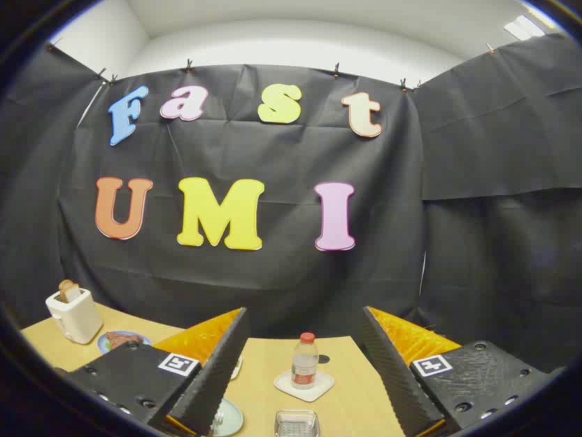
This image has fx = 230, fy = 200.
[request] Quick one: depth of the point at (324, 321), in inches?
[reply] Approx. 33.0 inches
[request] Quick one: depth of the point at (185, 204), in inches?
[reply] Approx. 31.0 inches
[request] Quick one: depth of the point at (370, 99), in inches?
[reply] Approx. 36.2 inches
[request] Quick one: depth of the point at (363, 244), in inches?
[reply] Approx. 34.6 inches
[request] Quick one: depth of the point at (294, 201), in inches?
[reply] Approx. 33.4 inches
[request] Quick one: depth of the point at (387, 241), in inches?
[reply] Approx. 34.6 inches
